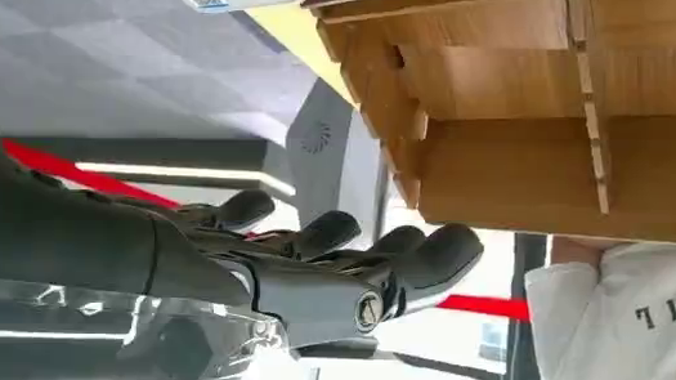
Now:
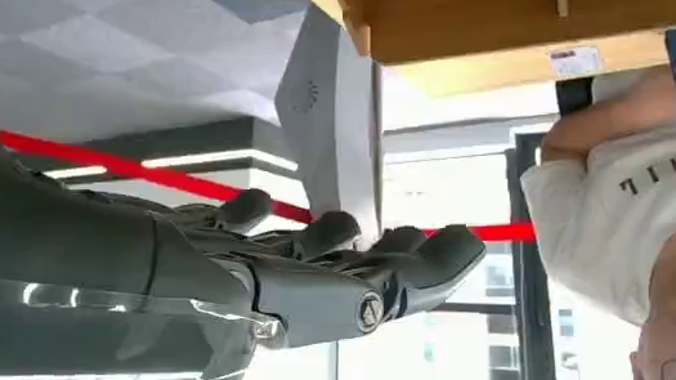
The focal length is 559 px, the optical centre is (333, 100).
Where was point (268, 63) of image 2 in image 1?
[288, 91]
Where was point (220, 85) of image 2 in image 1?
[240, 105]
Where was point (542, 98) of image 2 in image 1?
hidden
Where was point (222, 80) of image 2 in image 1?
[242, 100]
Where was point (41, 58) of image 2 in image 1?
[70, 53]
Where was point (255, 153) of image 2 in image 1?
[263, 177]
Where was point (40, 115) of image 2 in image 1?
[61, 106]
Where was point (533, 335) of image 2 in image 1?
out of view
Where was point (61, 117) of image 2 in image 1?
[80, 112]
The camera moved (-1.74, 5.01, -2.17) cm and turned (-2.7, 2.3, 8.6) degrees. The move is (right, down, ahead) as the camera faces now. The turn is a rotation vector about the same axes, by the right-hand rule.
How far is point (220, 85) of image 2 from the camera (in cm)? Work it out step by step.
Match in image 1: (240, 105)
Lens distortion: small
Without the rotation = (240, 105) rotated by (2.7, -2.3, -8.6) degrees = (217, 94)
Parallax in y = 94 - 85 = 9 px, too small to triangulate
Estimated depth ≈ 296.5 cm
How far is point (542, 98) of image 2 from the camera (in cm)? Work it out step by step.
Match in image 1: hidden, so can't triangulate
Estimated depth ≈ 306.2 cm
